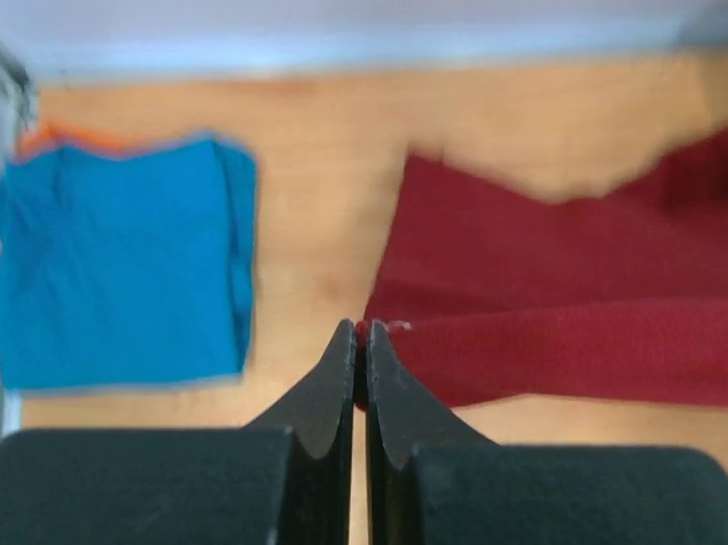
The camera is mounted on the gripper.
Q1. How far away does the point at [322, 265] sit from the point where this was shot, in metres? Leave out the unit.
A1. 0.515

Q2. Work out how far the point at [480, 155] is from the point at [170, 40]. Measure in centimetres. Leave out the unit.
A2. 34.6

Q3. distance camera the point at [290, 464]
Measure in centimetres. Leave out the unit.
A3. 3.6

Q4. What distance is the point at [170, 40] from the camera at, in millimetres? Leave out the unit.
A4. 534

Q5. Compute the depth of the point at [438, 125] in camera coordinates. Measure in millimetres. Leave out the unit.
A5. 554

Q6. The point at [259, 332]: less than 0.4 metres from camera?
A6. No.

